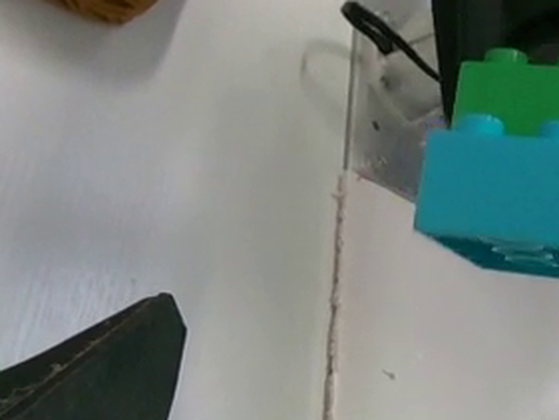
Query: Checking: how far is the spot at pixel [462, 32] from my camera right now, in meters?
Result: 0.166m.
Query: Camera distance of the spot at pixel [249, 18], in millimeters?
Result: 481mm.
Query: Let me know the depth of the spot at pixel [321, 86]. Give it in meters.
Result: 0.503m.
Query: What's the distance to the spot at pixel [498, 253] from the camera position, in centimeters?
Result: 14.8cm.
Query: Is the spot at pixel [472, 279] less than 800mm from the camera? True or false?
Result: True.
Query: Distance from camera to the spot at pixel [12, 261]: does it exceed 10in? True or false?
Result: True.
